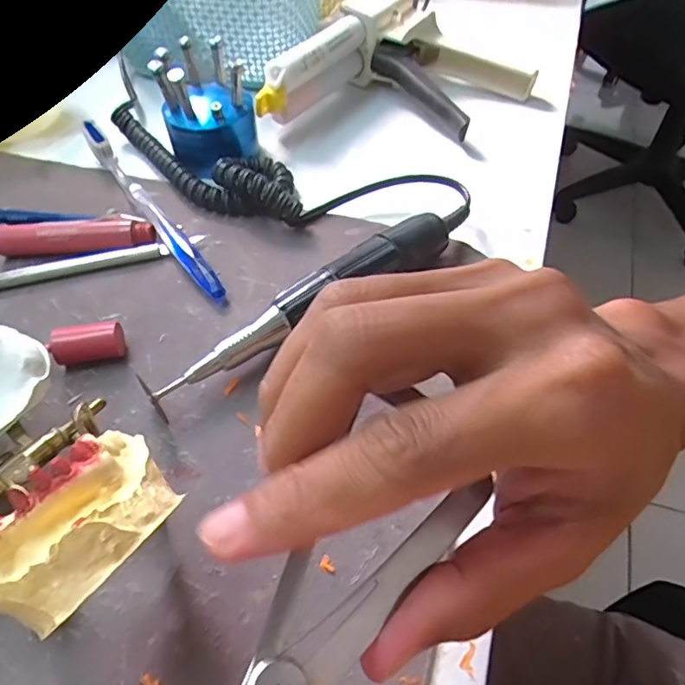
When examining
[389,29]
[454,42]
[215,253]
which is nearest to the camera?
[215,253]

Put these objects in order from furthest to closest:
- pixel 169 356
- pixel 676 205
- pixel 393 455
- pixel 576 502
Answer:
pixel 676 205
pixel 169 356
pixel 576 502
pixel 393 455

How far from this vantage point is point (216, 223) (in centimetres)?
34.0

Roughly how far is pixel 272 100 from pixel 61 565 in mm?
320

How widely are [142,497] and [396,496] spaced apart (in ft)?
0.28

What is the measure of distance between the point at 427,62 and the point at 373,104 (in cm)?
6.2

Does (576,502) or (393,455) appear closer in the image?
(393,455)

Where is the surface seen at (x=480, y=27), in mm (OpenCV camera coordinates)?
(156, -356, 625)

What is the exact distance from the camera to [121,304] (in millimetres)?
295

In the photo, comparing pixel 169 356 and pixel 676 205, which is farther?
pixel 676 205

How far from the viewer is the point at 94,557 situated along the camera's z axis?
0.464ft

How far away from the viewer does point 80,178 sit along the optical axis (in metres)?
0.37

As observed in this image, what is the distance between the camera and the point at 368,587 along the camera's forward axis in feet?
0.42

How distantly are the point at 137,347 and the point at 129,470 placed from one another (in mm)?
122

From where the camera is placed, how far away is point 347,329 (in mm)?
117

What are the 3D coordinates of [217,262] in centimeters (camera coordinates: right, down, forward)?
(-7.1, -4.6, 31.6)

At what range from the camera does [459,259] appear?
316 mm

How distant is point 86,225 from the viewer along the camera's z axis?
31.2cm

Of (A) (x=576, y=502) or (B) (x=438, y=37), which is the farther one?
(B) (x=438, y=37)

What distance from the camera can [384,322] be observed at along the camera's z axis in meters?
0.12

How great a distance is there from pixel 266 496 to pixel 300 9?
0.41m

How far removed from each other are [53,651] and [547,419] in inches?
7.26

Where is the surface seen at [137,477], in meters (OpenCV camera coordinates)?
(-0.061, 0.040, 0.165)
